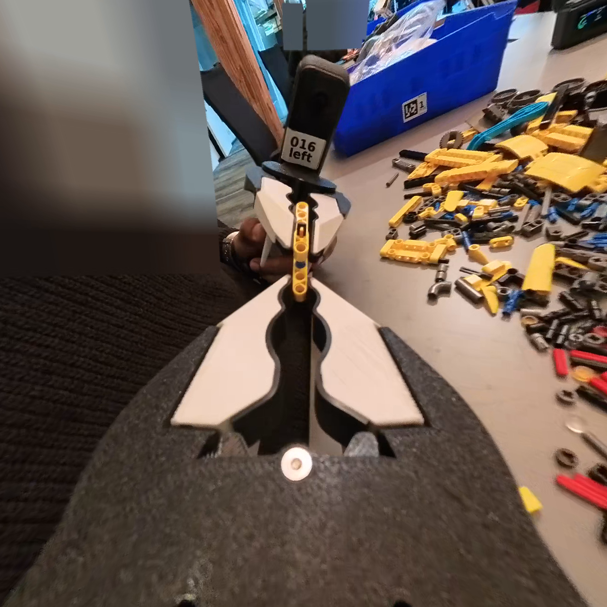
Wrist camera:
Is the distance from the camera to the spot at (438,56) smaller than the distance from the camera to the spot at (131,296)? No.
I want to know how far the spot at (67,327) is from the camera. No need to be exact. Somewhere near 0.13 meters.
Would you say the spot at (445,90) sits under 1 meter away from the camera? Yes.
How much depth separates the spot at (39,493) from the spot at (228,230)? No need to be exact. Roughly 0.21 meters.
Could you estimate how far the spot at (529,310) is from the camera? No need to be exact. Around 0.17 meters.
